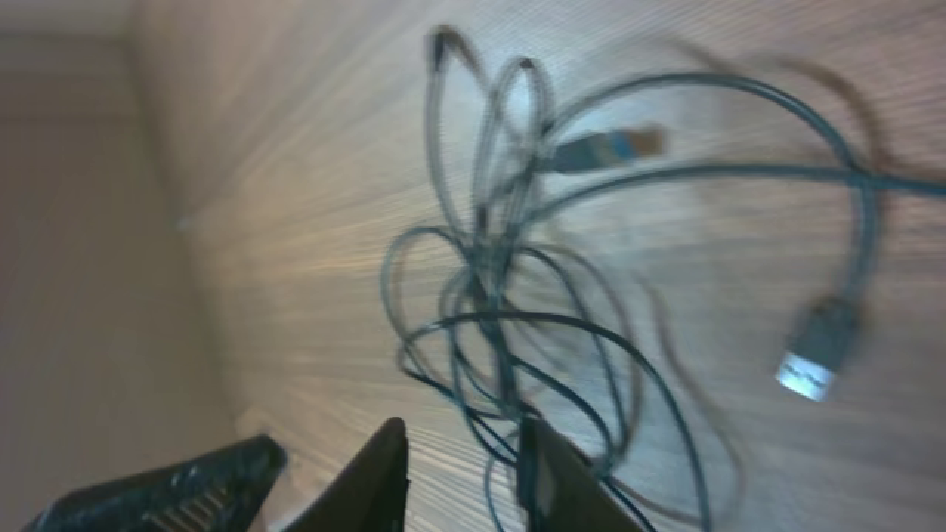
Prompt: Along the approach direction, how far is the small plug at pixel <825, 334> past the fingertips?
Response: Approximately 6.2 cm

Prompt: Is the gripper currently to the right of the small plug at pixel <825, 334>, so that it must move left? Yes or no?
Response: No

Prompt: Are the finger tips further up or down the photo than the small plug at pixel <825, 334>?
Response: Down

